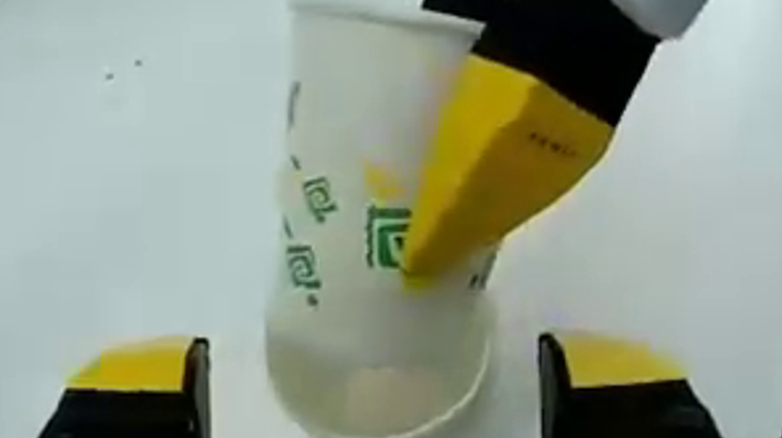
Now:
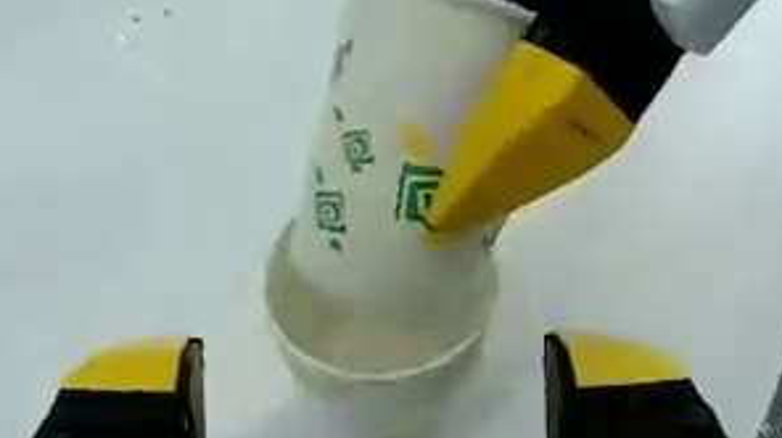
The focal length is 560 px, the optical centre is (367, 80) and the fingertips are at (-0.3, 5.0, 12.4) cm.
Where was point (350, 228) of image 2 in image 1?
[324, 282]
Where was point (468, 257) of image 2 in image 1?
[458, 296]
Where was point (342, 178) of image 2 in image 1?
[309, 230]
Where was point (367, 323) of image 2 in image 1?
[360, 379]
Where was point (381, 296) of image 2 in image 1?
[369, 350]
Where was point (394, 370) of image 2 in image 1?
[396, 433]
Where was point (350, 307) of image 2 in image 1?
[339, 364]
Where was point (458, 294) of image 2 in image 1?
[453, 336]
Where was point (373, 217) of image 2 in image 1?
[346, 268]
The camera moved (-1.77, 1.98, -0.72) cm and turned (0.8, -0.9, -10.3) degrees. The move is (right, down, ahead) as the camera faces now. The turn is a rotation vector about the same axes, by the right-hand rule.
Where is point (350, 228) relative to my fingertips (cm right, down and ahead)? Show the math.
In image 1: (324, 282)
Lens distortion: too large to triangulate
Depth ≈ 14.1 cm
Right of the camera = (x - centre x) * depth / focal length = (350 - 367) * 14.1 / 560 = -0.4 cm
Down from the camera = (y - centre y) * depth / focal length = (228 - 80) * 14.1 / 560 = 3.7 cm
Offset = (right, down, depth) - fingertips = (-0.4, 3.7, 14.1) - (-0.3, 5.0, 12.4) = (-0.1, -1.3, 1.7) cm
Between the fingers? no
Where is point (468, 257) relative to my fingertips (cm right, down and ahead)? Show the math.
In image 1: (458, 296)
Lens distortion: too large to triangulate
Depth ≈ 14.2 cm
Right of the camera ≈ 2.7 cm
Down from the camera ≈ 4.7 cm
Offset = (right, down, depth) - fingertips = (2.7, 4.7, 14.2) - (-0.3, 5.0, 12.4) = (3.0, -0.3, 1.8) cm
Between the fingers? no
